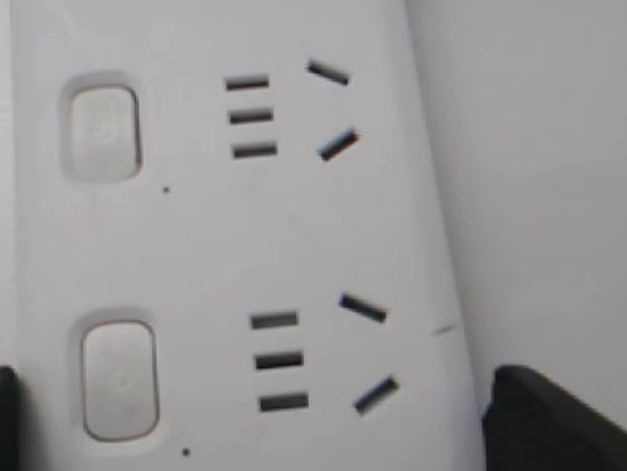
> How far does the camera sit from the spot at pixel (495,36)?
~17.2 centimeters
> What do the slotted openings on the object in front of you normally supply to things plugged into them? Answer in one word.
Electricity
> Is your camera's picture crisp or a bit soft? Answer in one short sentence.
The picture is a bit soft and slightly blurry.
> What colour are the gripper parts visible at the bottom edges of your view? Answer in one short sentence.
They are black.
> Depth to the end switch @ (120,375), please.
~11.1 centimeters
